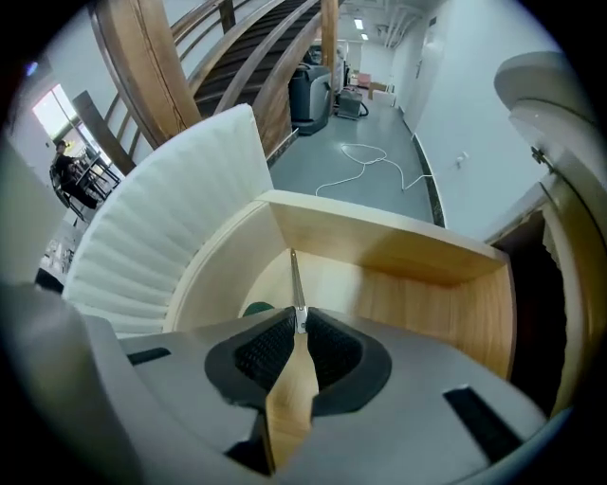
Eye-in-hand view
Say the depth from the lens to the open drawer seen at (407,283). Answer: ~0.18 metres.
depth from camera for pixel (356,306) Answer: ~0.17 metres.
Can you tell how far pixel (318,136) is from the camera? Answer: ~1.35 metres.
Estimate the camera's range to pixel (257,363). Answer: ~0.06 metres.
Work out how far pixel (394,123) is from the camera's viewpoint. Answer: ~1.67 metres.
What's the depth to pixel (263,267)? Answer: ~0.19 metres.
